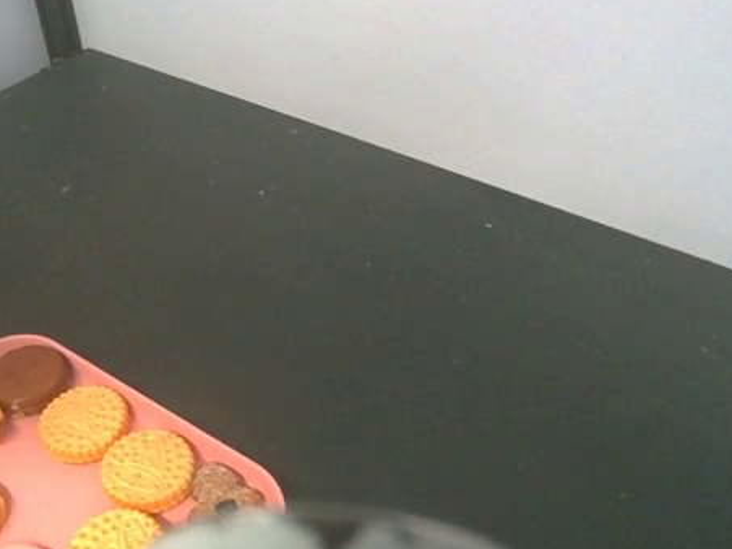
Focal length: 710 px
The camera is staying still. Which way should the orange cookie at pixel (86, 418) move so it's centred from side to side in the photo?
right
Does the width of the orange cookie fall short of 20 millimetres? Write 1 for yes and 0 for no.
0
